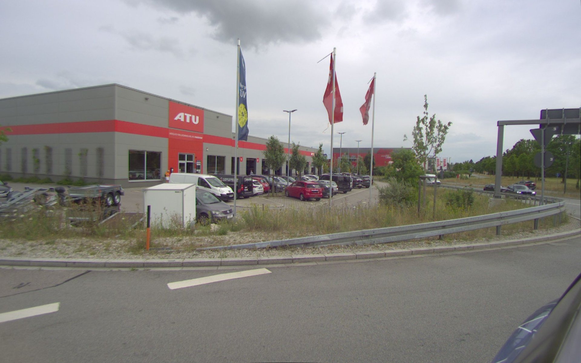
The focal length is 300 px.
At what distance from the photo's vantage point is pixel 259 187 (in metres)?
26.4

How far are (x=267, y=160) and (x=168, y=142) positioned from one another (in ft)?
41.4

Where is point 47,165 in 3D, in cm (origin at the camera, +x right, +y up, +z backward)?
(-2466, 121, -3098)

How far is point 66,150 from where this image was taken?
1166 inches

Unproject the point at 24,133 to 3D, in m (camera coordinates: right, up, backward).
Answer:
(-28.62, 4.68, -32.81)

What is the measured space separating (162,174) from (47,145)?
38.8ft

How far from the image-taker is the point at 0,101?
114 ft

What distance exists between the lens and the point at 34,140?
32008 mm

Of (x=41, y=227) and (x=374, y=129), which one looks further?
(x=374, y=129)

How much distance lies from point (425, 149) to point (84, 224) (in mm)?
11777

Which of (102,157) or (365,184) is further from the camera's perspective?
(365,184)

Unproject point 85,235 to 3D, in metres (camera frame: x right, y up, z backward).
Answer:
(-5.31, -1.45, -7.92)

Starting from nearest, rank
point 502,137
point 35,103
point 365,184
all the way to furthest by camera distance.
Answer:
point 502,137
point 35,103
point 365,184

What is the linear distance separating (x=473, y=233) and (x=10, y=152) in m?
45.1

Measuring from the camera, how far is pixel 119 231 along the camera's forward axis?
765cm

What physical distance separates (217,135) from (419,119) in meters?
30.5

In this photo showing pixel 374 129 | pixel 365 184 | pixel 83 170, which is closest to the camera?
pixel 374 129

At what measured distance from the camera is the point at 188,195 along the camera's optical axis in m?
11.6

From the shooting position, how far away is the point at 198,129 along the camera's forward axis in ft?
119

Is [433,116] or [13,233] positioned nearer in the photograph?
[13,233]

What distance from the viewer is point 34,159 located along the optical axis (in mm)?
31924

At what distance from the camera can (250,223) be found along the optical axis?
8678 millimetres

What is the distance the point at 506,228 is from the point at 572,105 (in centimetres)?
2519
